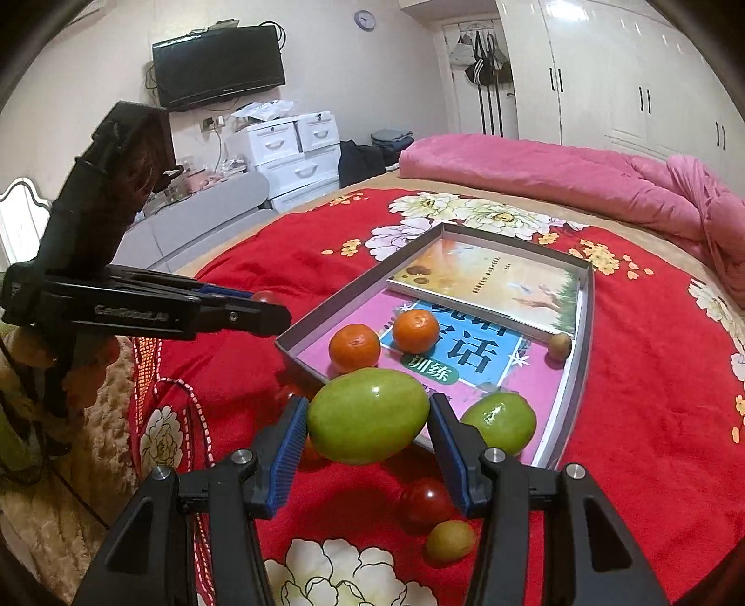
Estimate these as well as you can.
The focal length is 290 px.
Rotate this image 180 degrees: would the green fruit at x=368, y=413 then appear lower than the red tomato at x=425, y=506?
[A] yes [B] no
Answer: A
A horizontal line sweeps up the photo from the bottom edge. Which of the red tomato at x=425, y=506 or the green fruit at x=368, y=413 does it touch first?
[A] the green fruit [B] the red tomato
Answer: B
